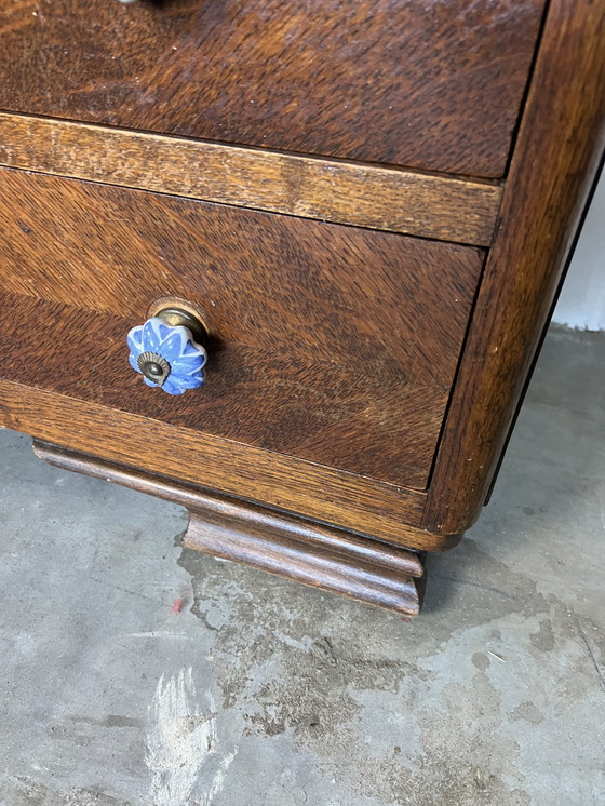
If I'm looking through this camera, how far away is the curved plinth base? The distance from the camera to the curved plinth base comes out to 0.503m.
Along whichever side is longest, how long is the curved plinth base? End to end, the curved plinth base spans about 0.230m.
